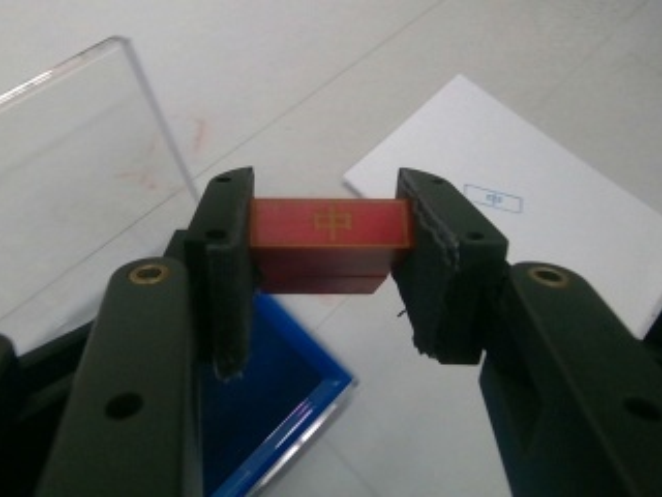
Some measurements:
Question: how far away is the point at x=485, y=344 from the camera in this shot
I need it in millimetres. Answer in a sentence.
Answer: In camera coordinates, the point at x=485, y=344 has a depth of 88 mm.

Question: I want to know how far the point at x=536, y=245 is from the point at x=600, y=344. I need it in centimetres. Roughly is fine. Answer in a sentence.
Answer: The straight-line distance between the point at x=536, y=245 and the point at x=600, y=344 is 17 cm.

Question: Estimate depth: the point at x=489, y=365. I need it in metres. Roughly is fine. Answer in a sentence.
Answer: The point at x=489, y=365 appears at a camera distance of 0.09 m.

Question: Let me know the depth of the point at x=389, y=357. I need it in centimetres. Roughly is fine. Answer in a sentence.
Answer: The camera sees the point at x=389, y=357 at a depth of 19 cm.

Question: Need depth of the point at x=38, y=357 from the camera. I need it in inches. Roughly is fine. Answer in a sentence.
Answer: The distance from the camera to the point at x=38, y=357 is 3 in.

